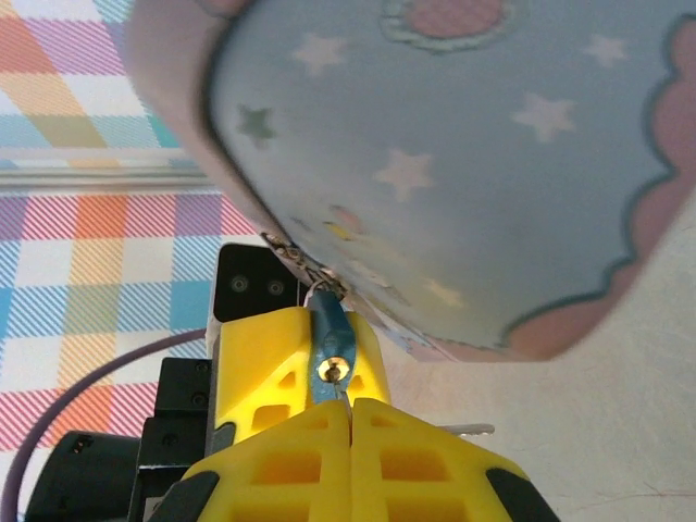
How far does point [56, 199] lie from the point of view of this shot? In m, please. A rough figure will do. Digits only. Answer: 0.79
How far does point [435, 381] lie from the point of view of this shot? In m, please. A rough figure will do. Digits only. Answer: 0.41
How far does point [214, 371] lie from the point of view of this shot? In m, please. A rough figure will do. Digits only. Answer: 0.13
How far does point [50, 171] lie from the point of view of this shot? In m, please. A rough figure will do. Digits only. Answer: 0.78
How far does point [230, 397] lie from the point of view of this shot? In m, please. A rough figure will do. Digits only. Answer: 0.12
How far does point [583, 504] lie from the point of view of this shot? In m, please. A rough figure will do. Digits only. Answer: 0.21
